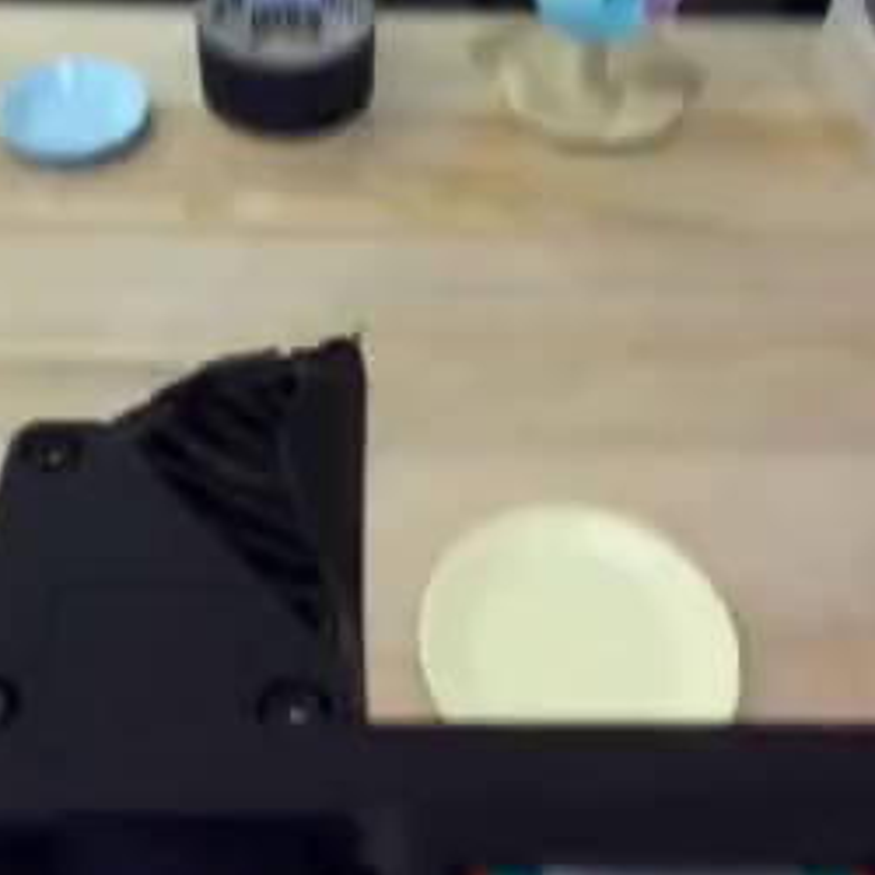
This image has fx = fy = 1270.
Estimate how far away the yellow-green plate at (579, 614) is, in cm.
47.4
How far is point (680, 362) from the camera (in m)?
0.562
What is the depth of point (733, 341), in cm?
57.2
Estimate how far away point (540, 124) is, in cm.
66.6
